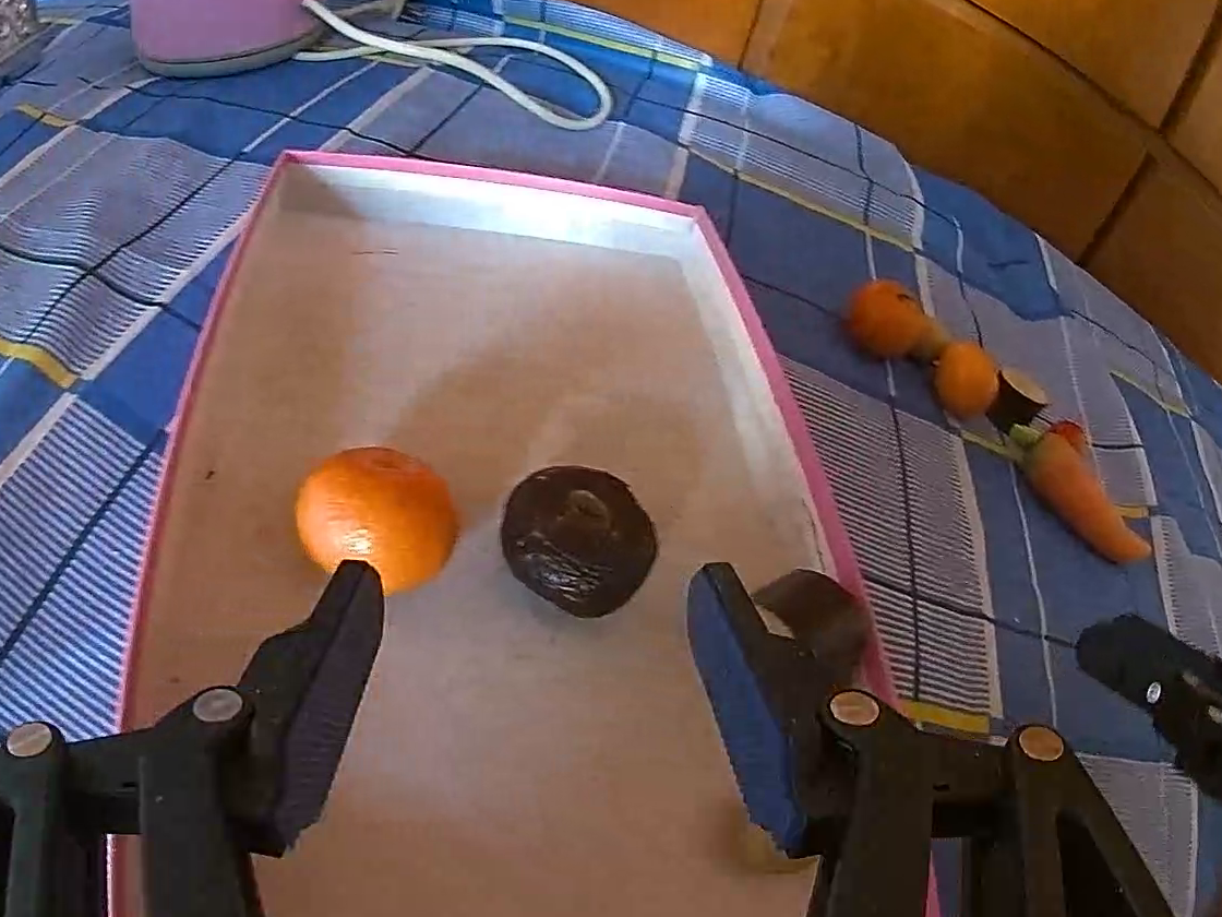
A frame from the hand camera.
> With the dark round fruit located at (x=577, y=535) as the goal, is the required motion of the tangerine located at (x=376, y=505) to the left or to the right in the image?
right
> Is the dark round fruit located at (x=577, y=535) under 0.9 inches across? Reply YES or NO.
NO
> If the tangerine were slid to the pink-rimmed tray located at (x=523, y=870), which way would it move in the image, down or up?
down
